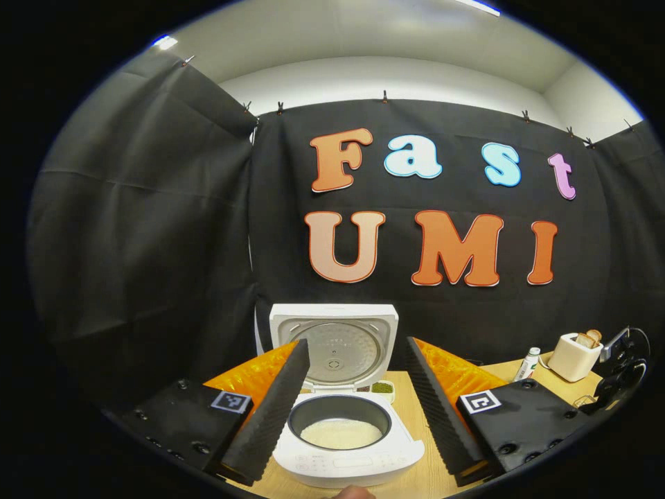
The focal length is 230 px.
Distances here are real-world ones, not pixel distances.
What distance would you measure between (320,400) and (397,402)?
11.99 inches

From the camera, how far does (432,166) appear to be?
74.0cm

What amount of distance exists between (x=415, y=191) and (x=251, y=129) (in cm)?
85.2

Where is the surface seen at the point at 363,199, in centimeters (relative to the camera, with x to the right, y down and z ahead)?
(11.3, -21.1, 80.3)

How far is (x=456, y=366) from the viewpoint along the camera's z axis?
0.09 metres

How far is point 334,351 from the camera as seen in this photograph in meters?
0.35

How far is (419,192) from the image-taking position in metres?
0.75

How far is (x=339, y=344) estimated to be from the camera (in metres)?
0.34

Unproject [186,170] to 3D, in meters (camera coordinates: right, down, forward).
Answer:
(-0.470, -0.279, 0.551)

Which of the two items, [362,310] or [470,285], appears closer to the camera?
[362,310]

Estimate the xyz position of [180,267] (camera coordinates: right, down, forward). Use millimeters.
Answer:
(-453, 57, 544)

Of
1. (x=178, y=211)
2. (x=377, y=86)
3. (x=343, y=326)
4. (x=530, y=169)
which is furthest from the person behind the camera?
(x=377, y=86)

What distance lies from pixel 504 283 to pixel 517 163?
598 mm

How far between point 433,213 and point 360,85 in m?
0.87

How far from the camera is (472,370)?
0.09 metres

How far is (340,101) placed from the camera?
0.84m

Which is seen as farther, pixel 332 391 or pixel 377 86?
pixel 377 86

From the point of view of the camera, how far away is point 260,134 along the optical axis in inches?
35.92

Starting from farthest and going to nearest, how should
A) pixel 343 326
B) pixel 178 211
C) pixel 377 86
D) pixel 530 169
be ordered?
pixel 377 86 → pixel 530 169 → pixel 178 211 → pixel 343 326

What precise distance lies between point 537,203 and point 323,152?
955mm

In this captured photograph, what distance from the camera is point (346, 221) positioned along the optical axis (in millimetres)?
816

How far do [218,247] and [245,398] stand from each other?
2.499 feet

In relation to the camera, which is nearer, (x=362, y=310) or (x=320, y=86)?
(x=362, y=310)
